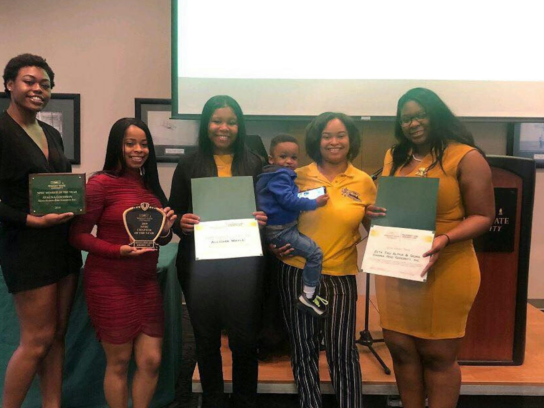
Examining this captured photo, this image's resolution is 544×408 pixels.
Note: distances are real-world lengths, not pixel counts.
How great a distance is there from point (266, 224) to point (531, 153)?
2.83 meters

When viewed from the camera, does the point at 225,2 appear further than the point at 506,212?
Yes

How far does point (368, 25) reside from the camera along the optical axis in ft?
10.3

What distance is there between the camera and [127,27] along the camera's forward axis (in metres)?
3.48

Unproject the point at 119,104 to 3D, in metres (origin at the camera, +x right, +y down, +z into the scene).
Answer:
(-1.23, -0.80, 3.55)

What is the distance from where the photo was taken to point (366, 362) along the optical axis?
2448mm

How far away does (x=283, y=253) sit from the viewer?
187cm

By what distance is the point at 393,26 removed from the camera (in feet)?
10.3

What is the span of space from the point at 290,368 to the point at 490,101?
231 cm

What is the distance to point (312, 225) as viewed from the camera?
1870 mm

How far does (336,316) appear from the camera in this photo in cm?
189

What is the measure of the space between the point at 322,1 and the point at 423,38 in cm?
76

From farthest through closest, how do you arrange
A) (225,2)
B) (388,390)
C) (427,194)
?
(225,2) → (388,390) → (427,194)

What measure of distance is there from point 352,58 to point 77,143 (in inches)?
88.0

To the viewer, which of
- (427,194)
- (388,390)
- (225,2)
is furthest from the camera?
(225,2)

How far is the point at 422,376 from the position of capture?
1.91 meters

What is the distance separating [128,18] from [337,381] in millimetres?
3041

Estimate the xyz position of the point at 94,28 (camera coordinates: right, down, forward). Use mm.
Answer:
(-1397, -1379, 3470)

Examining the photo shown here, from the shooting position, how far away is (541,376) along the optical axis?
2318mm

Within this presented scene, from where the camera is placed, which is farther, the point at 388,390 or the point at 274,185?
the point at 388,390

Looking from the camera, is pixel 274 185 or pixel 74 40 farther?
pixel 74 40

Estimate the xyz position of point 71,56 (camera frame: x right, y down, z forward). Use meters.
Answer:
(-1.58, -1.17, 3.48)

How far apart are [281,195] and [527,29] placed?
2.49m
